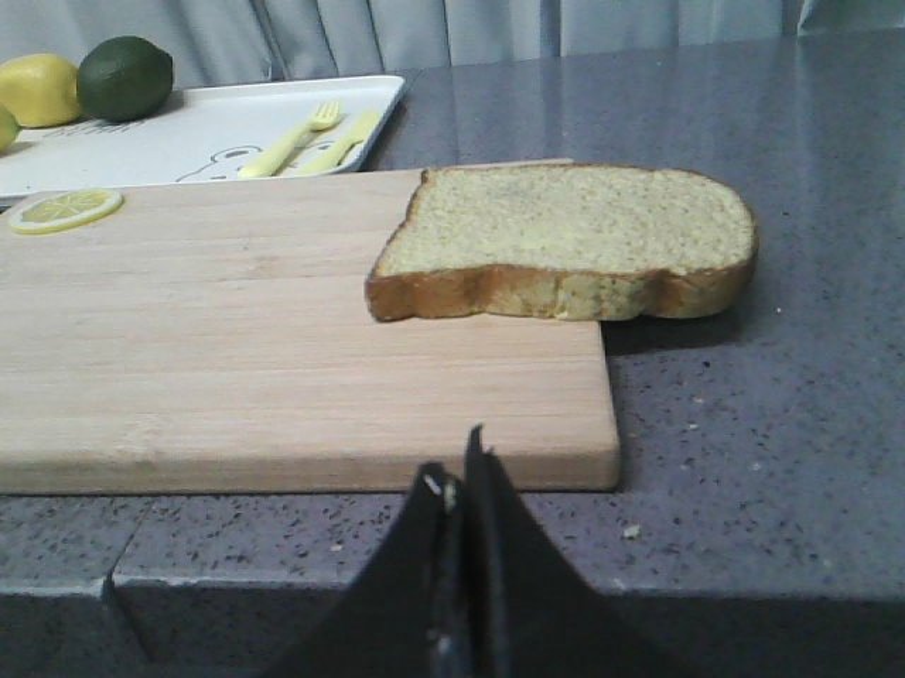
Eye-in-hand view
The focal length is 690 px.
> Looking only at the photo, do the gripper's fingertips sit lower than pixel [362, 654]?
no
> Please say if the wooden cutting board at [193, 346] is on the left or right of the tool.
left
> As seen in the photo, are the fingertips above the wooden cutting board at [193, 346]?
no
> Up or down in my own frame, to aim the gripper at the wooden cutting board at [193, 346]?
down
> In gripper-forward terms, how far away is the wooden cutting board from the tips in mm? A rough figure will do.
139mm
